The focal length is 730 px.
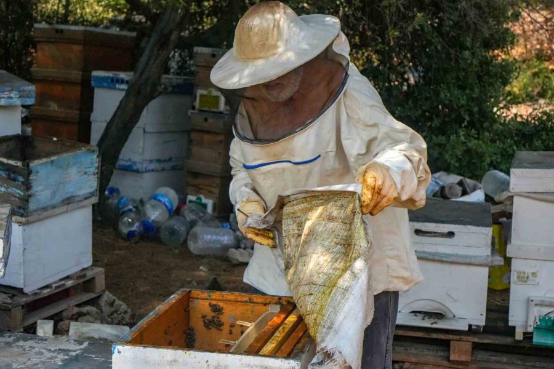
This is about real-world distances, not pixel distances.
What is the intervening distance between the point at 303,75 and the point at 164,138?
138 inches

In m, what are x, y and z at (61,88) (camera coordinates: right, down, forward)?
(-1.57, -0.70, 5.36)

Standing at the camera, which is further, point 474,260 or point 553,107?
point 553,107

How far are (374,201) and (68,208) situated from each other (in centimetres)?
191

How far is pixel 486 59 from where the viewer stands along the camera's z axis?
187 inches

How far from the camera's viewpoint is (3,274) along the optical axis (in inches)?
66.6

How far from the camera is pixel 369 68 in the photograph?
15.6 ft

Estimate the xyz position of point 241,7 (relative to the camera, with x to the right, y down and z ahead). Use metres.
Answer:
(-0.24, -1.23, 5.07)

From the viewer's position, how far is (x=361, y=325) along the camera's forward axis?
152cm

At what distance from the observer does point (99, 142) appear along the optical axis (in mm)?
4898

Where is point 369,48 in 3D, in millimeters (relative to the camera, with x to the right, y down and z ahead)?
(594, -875, 4707)

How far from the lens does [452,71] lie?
4.70 m

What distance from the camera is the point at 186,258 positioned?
4629 mm

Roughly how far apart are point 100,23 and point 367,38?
2.67 meters

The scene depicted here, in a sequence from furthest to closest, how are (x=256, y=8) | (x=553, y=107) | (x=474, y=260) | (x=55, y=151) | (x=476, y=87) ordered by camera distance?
1. (x=553, y=107)
2. (x=476, y=87)
3. (x=55, y=151)
4. (x=474, y=260)
5. (x=256, y=8)

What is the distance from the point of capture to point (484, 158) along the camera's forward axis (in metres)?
4.43

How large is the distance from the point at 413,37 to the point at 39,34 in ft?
8.78

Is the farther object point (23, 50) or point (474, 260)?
point (23, 50)

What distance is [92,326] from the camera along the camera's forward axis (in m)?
2.99

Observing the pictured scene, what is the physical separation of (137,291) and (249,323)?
7.94 feet

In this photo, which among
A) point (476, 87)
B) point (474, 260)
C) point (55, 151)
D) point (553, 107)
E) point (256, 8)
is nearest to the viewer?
point (256, 8)

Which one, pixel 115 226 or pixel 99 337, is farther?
pixel 115 226

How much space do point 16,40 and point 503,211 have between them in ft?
14.1
